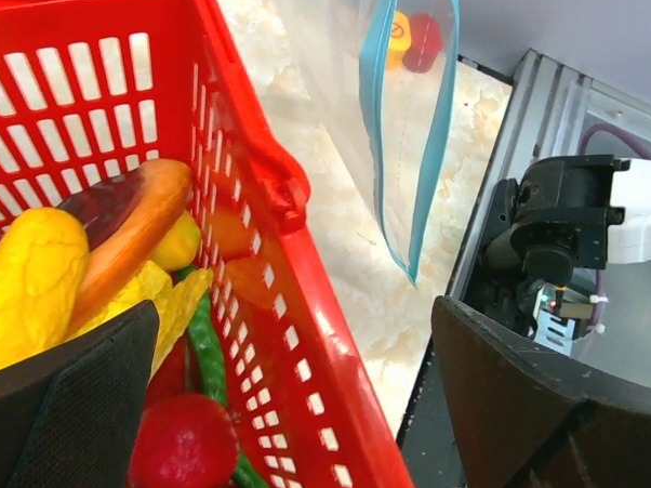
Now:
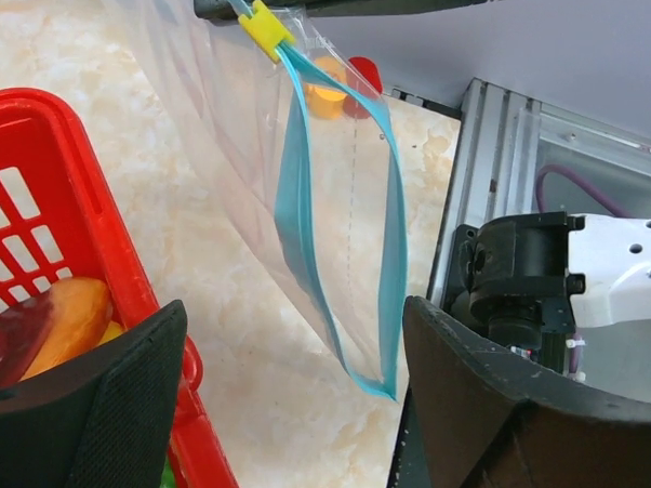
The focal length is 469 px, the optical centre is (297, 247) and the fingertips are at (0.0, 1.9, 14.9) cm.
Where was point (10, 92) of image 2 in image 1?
out of view
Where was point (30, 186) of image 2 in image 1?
[152, 56]
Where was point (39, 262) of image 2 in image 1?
[136, 138]
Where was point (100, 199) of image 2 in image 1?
[231, 52]
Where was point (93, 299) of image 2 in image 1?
[179, 177]
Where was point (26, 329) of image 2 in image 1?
[118, 196]
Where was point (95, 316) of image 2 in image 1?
[180, 191]
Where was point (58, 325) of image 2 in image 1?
[149, 194]
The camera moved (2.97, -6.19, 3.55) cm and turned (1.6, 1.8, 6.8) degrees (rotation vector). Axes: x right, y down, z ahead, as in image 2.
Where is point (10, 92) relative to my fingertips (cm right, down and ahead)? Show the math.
Match in image 1: out of view, so can't triangulate
Depth by eye ~ 20.0 cm
Right of the camera ~ -12.4 cm
Down from the camera ~ -6.7 cm
From the fingertips = (right, down, depth) - fingertips = (-12.4, -6.7, 20.0) - (0.0, 1.9, 14.9) = (-12.4, -8.6, 5.1) cm
Between the fingers? no
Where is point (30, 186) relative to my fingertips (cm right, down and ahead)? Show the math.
Match in image 1: (152, 56)
Lens distortion: small
Without the rotation = (152, 56) rotated by (-1.6, -1.8, -6.8) degrees = (116, 88)
Shift in y = 88 - 186 = -98 px
Pixels from centre = 88 - 247 = -159 px
Depth = (focal length * move down - pixels from centre * move ahead) / shift = (469 * (-6.19) - (-159) * 3.55) / (-98) = (-2903.11 - (-564.45)) / (-98) = -2338.66 / (-98) = 23.9 cm
Right of the camera = (x - centre x) * depth / focal length = (30 - 297) * 23.9 / 469 = -13.6 cm
Down from the camera = (y - centre y) * depth / focal length = (186 - 247) * 23.9 / 469 = -3.1 cm
From the fingertips = (right, down, depth) - fingertips = (-13.6, -3.1, 23.9) - (0.0, 1.9, 14.9) = (-13.6, -5.0, 9.0) cm
Between the fingers? no
